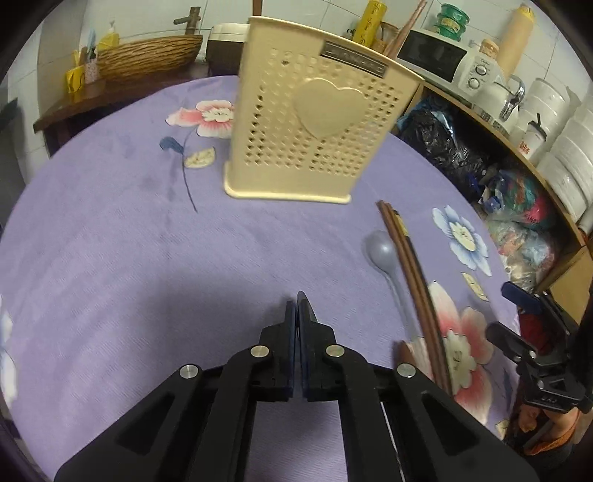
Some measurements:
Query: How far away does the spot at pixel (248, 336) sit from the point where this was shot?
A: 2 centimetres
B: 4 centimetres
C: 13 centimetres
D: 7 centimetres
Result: C: 13 centimetres
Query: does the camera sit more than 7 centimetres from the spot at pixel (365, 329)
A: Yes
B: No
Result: A: Yes
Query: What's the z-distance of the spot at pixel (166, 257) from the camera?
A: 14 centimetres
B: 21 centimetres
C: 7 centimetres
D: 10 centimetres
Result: A: 14 centimetres
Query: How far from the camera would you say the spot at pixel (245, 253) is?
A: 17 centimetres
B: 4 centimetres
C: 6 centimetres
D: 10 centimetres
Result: A: 17 centimetres
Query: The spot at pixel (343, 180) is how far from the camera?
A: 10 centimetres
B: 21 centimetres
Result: B: 21 centimetres
